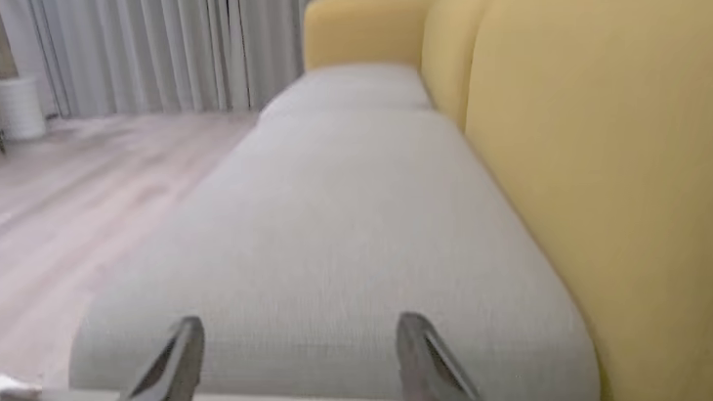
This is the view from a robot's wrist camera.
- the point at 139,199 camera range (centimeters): 182.9
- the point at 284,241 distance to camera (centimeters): 58.7
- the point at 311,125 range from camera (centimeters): 120.5
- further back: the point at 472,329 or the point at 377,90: point at 377,90
